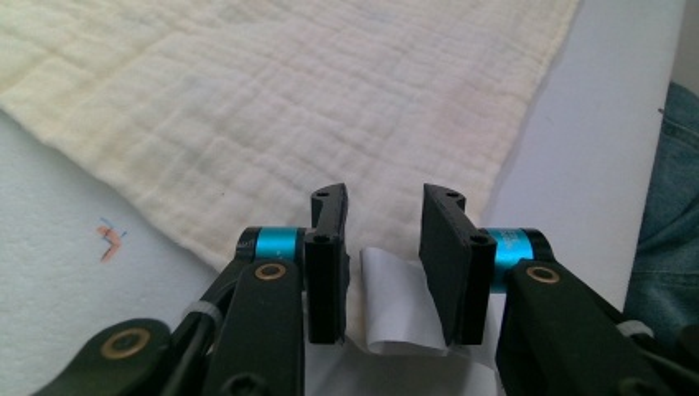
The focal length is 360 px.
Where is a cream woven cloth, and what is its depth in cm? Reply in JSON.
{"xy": [226, 103], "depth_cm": 13.1}
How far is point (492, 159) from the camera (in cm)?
13.8
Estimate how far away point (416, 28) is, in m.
0.163
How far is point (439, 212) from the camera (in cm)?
8.5
